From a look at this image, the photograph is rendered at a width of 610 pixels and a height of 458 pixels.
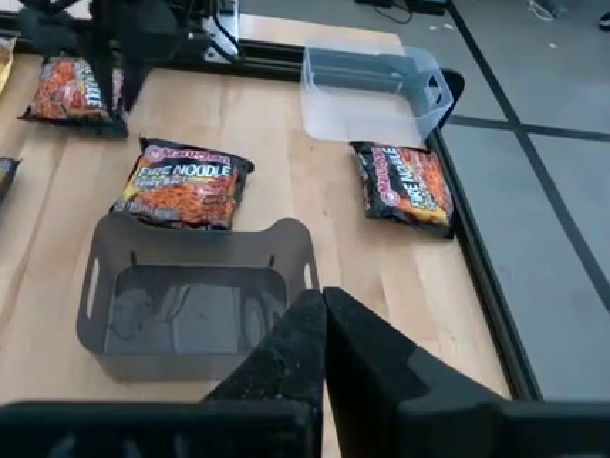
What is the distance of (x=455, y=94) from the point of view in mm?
753

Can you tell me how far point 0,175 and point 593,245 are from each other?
81.28 inches

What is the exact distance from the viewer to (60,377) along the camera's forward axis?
38.3cm

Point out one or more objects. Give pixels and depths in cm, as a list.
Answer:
- dark grey tray [194, 303]: 45.4 cm

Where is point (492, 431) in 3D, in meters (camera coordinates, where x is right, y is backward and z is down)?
(0.015, -0.038, 0.016)

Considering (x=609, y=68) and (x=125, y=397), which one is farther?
(x=609, y=68)

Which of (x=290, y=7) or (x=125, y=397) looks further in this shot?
(x=290, y=7)

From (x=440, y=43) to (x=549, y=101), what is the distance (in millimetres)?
669

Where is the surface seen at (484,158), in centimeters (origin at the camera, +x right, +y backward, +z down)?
(79.1, -209.2, -31.3)

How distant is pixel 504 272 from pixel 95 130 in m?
1.539

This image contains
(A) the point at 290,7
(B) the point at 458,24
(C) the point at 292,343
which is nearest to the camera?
(C) the point at 292,343

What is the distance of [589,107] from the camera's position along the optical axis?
2.556m

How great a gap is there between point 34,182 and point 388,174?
41.9 centimetres

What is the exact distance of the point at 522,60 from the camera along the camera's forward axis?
273.4 cm

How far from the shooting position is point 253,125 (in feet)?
2.088

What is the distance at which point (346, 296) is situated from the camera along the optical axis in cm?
9.9

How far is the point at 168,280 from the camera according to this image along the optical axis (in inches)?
18.17

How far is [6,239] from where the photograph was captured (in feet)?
1.470
